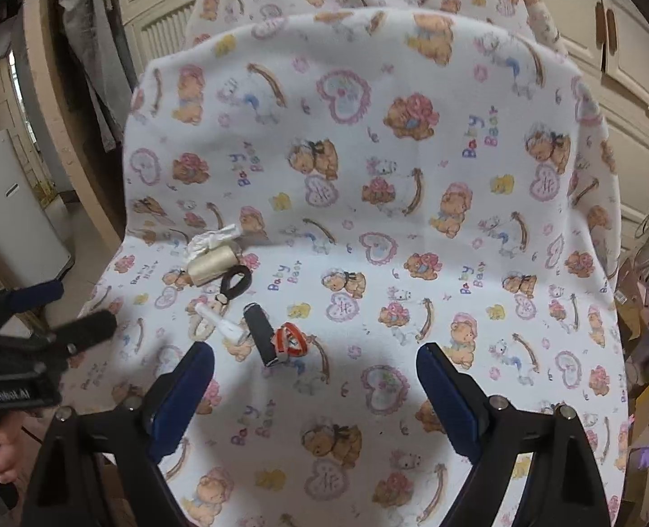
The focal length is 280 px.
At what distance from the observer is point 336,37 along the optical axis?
12.1 centimetres

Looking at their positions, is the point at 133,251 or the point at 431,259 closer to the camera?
the point at 431,259

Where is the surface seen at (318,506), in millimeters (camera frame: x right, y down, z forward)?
(-2, 142, 115)

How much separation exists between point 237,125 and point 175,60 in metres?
0.079

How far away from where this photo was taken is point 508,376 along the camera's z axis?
15.9 centimetres

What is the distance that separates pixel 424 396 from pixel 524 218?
5.90 inches

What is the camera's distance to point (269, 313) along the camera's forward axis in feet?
0.717

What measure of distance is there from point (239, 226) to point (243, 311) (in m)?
0.077

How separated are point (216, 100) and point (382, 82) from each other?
0.112 m

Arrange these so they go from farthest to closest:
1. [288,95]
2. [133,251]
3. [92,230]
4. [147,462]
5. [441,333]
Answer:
[92,230] → [133,251] → [441,333] → [288,95] → [147,462]

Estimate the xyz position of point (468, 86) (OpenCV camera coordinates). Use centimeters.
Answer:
(8.5, -10.4, 12.0)

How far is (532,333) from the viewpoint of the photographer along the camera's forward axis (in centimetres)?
17.9

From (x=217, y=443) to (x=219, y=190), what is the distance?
0.630 feet

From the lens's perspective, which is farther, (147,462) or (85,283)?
(85,283)

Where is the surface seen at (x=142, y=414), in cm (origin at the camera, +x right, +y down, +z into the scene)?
(-5.4, 4.4, 5.9)

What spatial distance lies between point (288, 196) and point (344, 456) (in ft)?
0.613

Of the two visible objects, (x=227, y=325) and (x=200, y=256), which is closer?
(x=227, y=325)

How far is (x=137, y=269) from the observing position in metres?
0.268

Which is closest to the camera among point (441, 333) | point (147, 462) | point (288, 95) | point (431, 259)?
point (147, 462)

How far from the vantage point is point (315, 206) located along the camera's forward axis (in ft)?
0.685

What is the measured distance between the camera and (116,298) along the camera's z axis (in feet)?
0.783

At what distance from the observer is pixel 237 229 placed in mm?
239

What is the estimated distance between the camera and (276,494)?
0.397ft
